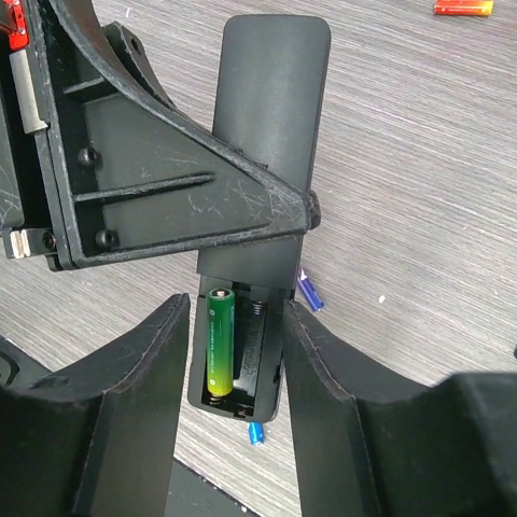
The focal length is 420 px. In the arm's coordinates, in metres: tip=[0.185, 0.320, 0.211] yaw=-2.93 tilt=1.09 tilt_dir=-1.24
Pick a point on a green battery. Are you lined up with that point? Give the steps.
Green battery: at (220, 298)
Spot straight below the gripper: (236, 309)
Error right in the picture ≈ -0.004 m
Error up in the picture ≈ 0.003 m
Picture right, in the arm's axes = (cos(yaw), sin(yaw)) = (cos(-2.93), sin(-2.93)) = (-0.978, -0.210)
Picture up, in the arm's axes = (-sin(yaw), cos(yaw)) = (0.210, -0.978)
Move = error right · picture right + error up · picture up = -0.004 · (-0.978, -0.210) + 0.003 · (0.210, -0.978) = (0.005, -0.002) m
Target = tip + move = (0.185, 0.320) + (0.005, -0.002) = (0.190, 0.318) m
Distance to move = √(0.005² + (-0.002)²) = 0.005 m
Lined up (within 0.02 m)? 0.005 < 0.02, so yes
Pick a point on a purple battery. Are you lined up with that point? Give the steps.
Purple battery: at (306, 285)
Spot straight below the gripper: (236, 309)
Error right in the picture ≈ 0.011 m
Error up in the picture ≈ 0.032 m
Picture right, in the arm's axes = (cos(yaw), sin(yaw)) = (cos(-2.93), sin(-2.93)) = (-0.978, -0.210)
Picture up, in the arm's axes = (-sin(yaw), cos(yaw)) = (0.210, -0.978)
Move = error right · picture right + error up · picture up = 0.011 · (-0.978, -0.210) + 0.032 · (0.210, -0.978) = (-0.004, -0.034) m
Target = tip + move = (0.185, 0.320) + (-0.004, -0.034) = (0.181, 0.286) m
Distance to move = √((-0.004)² + (-0.034)²) = 0.034 m
Lined up (within 0.02 m)? 0.034 ≥ 0.02, so no
